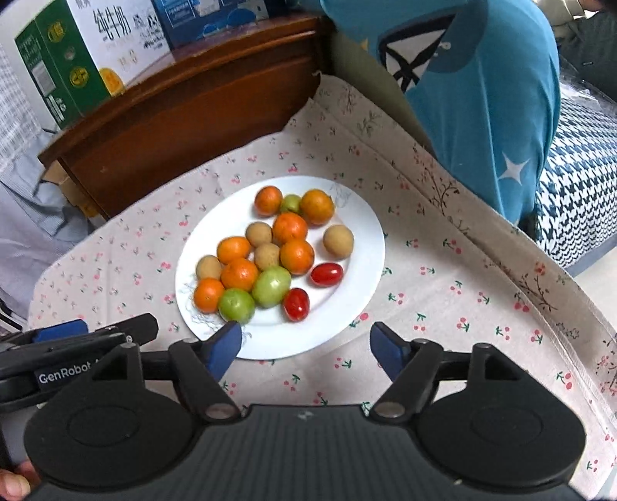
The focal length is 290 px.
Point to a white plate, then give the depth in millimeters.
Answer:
(362, 215), 267 millimeters

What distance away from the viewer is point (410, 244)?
0.828ft

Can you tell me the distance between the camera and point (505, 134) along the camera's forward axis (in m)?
0.13

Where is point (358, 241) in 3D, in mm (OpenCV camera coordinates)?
(47, -15, 255)

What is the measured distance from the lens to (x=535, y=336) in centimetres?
16.8

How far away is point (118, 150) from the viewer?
354 mm

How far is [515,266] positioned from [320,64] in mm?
355

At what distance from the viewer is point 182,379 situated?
2.70 inches

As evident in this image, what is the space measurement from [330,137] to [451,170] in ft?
0.61

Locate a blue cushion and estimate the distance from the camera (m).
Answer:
(481, 96), 0.125 m

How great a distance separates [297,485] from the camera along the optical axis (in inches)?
1.43

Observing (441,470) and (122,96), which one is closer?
(441,470)

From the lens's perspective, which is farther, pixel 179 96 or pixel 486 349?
pixel 179 96

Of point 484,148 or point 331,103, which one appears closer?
point 484,148

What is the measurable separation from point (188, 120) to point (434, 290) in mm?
384

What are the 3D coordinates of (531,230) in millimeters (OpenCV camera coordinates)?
(202, -25, 197)

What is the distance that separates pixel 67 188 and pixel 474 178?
28.45 inches

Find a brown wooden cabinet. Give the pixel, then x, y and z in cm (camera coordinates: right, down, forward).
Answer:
(185, 115), at (-17.2, -20.7, 35.1)

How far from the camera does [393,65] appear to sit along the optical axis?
0.20m

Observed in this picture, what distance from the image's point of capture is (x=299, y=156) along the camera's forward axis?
364 mm
